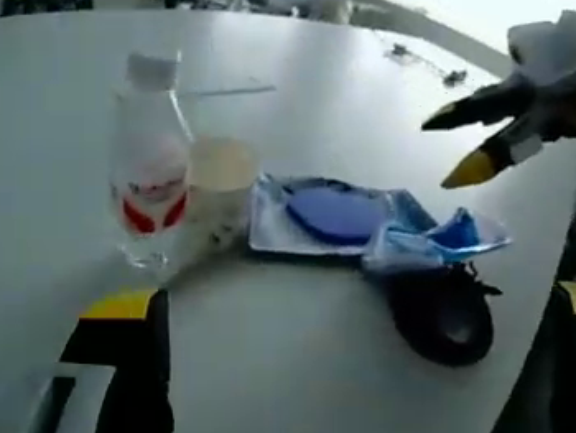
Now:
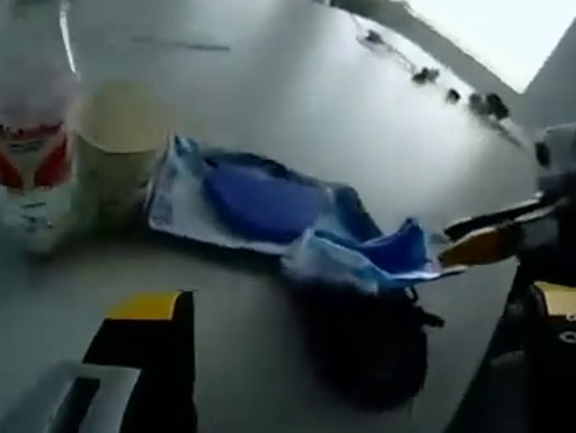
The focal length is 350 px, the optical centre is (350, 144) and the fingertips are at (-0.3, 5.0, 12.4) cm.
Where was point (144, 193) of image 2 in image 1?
[243, 222]
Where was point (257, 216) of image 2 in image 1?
[335, 226]
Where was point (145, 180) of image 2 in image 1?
[246, 210]
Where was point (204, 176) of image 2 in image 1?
[286, 202]
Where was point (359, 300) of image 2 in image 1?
[430, 274]
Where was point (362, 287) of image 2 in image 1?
[430, 263]
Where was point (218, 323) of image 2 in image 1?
[316, 317]
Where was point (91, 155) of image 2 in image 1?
[199, 198]
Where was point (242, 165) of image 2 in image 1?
[313, 187]
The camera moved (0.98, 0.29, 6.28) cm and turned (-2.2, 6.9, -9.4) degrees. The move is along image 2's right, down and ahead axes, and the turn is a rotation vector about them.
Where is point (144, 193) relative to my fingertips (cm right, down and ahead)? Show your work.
In image 1: (243, 222)
Lens distortion: too large to triangulate
Estimated depth ~ 21.3 cm
Right of the camera ~ -14.5 cm
Down from the camera ~ 3.4 cm
Offset = (right, down, depth) - fingertips = (-14.5, 3.4, 21.3) - (-0.3, 5.0, 12.4) = (-14.2, -1.6, 8.9) cm
If I closed now, would that point be between the fingertips? no
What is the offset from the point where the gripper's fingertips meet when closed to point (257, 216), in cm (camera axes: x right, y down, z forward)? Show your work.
In image 1: (335, 226)
Lens distortion: too large to triangulate
Estimated depth ~ 28.6 cm
Right of the camera ~ -7.9 cm
Down from the camera ~ 6.1 cm
Offset = (right, down, depth) - fingertips = (-7.9, 6.1, 28.6) - (-0.3, 5.0, 12.4) = (-7.6, 1.1, 16.2) cm
If I closed now, would that point be between the fingertips? no
